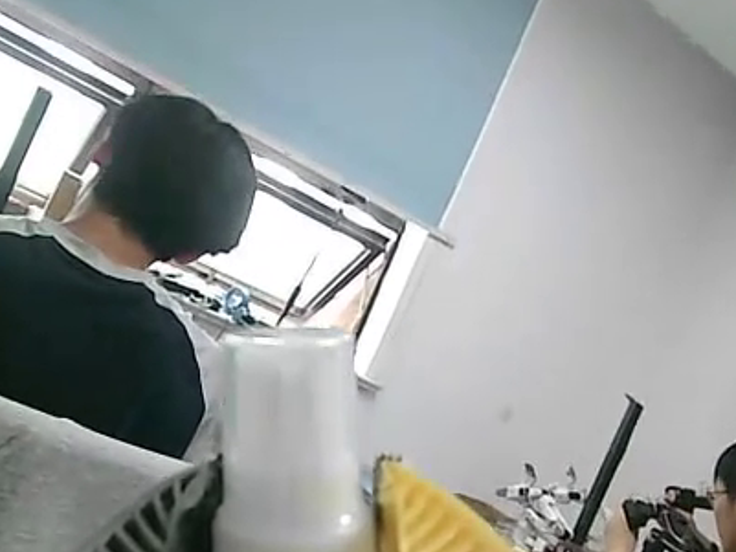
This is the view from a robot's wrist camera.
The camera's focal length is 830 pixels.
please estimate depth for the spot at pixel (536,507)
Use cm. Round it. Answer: 179
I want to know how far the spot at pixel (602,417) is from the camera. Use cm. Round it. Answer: 220
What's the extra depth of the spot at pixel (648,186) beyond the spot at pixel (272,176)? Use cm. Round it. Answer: 38
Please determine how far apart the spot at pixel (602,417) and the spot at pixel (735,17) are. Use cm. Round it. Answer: 105
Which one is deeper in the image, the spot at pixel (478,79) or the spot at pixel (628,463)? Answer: spot at pixel (628,463)
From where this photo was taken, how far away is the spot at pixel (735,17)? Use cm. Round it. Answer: 214
